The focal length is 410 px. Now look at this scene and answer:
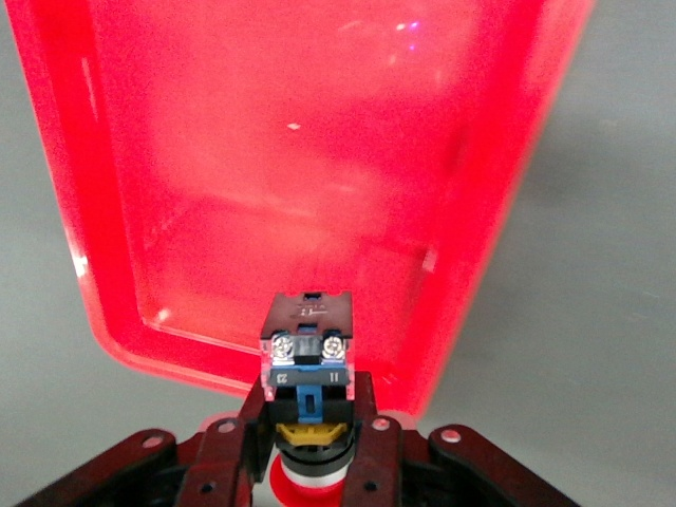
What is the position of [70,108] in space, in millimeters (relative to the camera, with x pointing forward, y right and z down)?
(236, -158, -87)

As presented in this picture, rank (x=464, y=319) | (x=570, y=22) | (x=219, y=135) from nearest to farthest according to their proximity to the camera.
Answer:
1. (x=570, y=22)
2. (x=219, y=135)
3. (x=464, y=319)

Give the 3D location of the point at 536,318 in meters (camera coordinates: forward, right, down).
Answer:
(0.276, 0.132, 0.041)

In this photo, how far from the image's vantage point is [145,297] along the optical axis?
33.2cm

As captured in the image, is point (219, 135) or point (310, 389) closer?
point (310, 389)

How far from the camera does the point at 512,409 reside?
32.4 centimetres

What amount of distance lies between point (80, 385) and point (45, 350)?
0.05 m

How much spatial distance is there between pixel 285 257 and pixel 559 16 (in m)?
0.20

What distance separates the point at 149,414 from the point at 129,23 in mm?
359

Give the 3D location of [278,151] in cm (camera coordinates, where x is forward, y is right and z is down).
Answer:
(24.5, -3.8, -6.4)

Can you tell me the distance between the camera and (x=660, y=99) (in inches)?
7.79

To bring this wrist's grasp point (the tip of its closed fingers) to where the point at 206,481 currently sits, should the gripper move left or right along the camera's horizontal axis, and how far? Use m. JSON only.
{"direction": "left", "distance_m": 0.019}

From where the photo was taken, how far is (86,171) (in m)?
0.26

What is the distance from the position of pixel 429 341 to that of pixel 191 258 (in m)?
0.18

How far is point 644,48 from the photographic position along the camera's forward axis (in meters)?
0.19

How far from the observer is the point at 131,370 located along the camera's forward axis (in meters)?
0.39

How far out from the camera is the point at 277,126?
0.24m

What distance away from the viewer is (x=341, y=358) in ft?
0.41

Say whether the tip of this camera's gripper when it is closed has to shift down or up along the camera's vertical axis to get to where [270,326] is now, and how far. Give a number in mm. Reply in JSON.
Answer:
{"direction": "up", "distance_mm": 40}

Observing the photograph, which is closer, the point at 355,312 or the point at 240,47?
the point at 240,47

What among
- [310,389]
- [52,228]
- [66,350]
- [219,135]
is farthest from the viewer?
[66,350]

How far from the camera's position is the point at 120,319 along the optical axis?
331 mm

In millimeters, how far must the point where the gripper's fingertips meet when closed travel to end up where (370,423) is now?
51

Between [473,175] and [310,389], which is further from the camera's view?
[473,175]

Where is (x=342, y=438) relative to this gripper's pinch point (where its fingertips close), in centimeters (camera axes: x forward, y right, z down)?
(-3.1, 1.1, -0.3)

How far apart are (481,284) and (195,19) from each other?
0.23 meters

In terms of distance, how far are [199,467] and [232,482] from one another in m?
0.01
